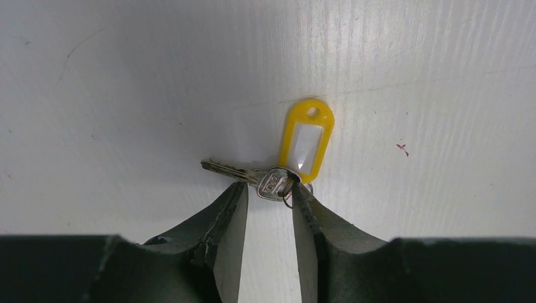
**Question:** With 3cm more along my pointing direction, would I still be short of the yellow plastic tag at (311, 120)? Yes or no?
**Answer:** no

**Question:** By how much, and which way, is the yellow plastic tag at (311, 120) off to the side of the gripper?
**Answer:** right by 2.1cm

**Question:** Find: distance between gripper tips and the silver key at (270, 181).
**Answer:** 0.5cm

